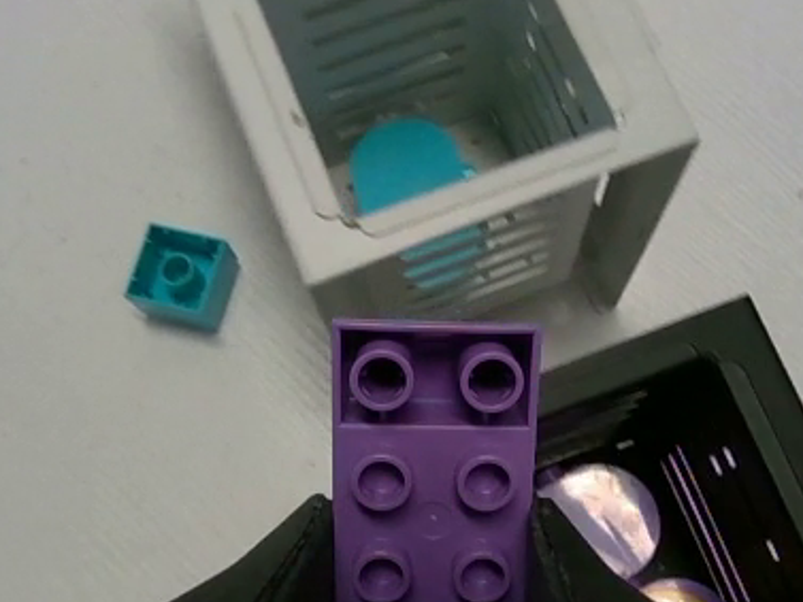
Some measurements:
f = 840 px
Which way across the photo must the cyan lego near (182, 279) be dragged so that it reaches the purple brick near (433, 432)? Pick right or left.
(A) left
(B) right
(B) right
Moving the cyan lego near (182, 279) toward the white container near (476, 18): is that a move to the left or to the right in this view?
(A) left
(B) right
(B) right
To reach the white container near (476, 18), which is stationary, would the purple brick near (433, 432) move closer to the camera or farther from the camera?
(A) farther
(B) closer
(A) farther
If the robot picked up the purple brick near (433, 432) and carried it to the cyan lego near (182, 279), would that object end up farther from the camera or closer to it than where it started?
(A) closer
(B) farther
(B) farther
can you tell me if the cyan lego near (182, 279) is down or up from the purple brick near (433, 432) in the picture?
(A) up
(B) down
(A) up
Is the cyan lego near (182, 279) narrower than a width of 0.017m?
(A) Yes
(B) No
(B) No
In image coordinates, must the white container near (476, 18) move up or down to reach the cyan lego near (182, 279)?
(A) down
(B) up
(A) down
